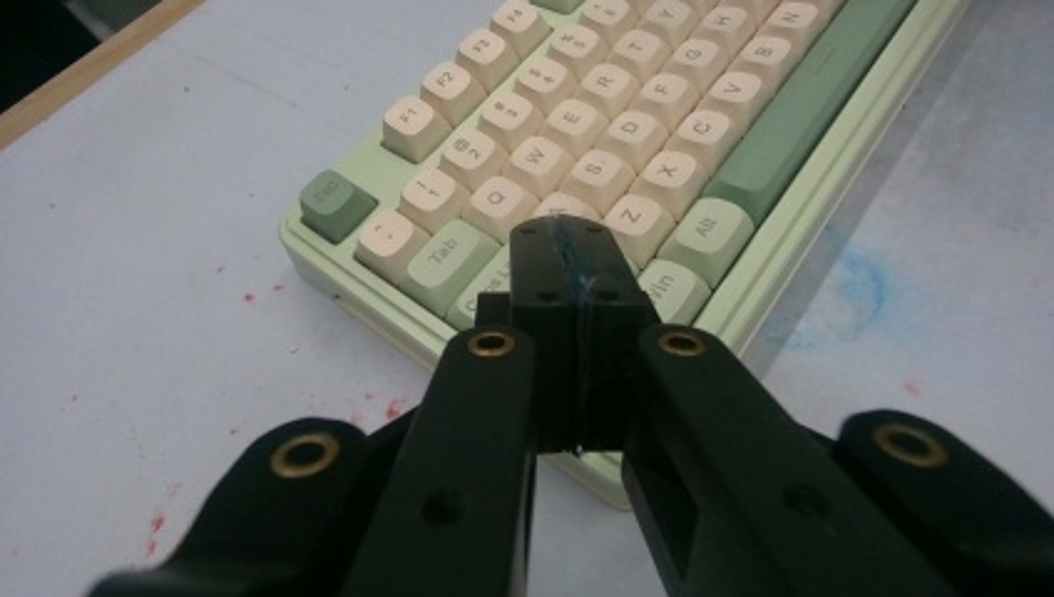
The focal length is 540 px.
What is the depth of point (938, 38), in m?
0.18
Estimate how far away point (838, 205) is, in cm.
17.0
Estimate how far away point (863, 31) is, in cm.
16.8
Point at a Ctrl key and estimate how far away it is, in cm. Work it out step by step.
Position in the image: (339, 205)
Edges: (316, 229), (349, 183)
Span in the image = √((349 - 316)² + (229 - 183)²) = 57 px
Real span ≈ 1.8 cm
Distance from the camera = focal length · real span / span in the image = 540 · 1.8 / 57 = 17.1 cm
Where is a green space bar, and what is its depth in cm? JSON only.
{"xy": [756, 172], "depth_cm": 14.9}
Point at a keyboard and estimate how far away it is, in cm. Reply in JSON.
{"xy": [674, 118], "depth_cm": 16.7}
